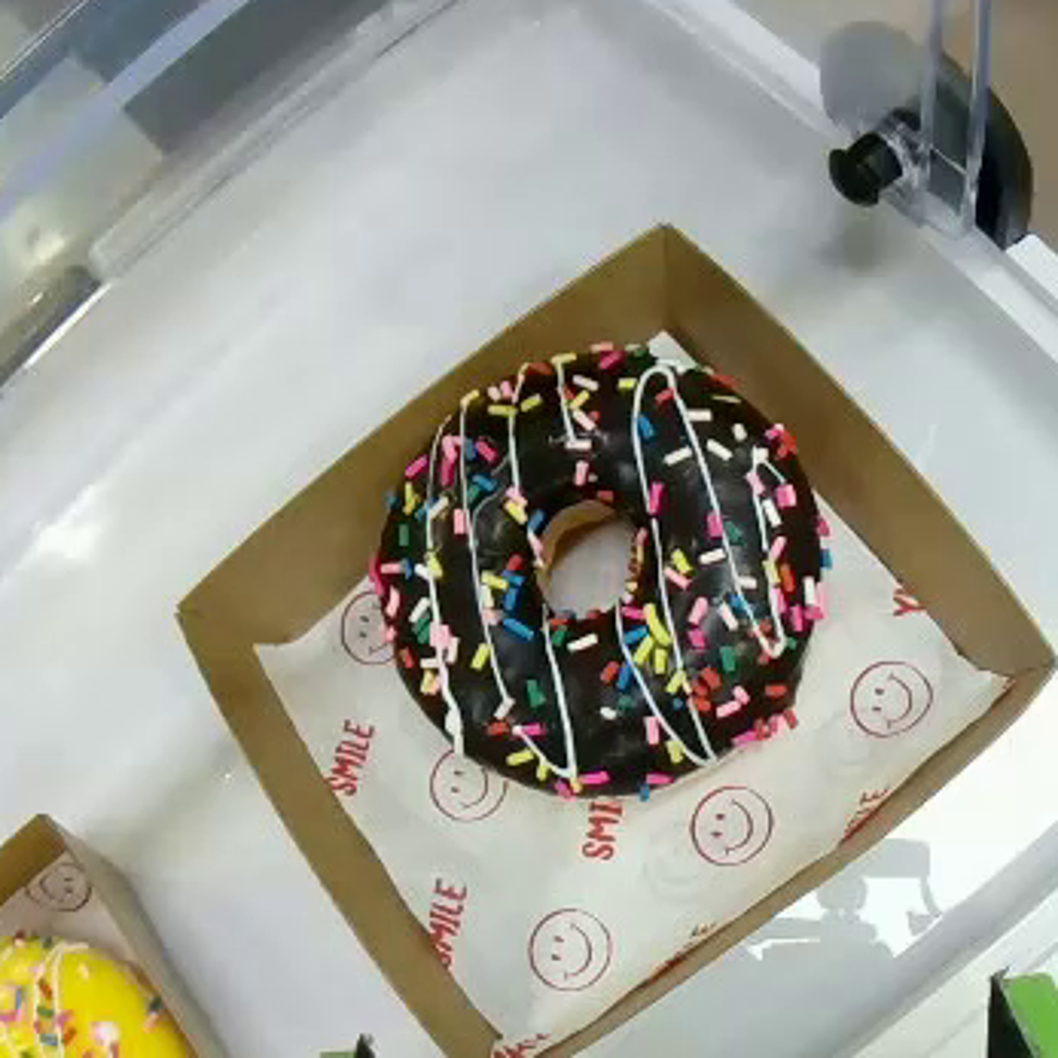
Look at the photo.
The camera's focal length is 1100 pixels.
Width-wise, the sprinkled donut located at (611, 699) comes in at 9.0 cm.
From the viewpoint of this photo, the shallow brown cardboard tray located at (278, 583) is 24.6 cm away.
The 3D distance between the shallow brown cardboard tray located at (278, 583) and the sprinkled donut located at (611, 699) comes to 9.0 cm.
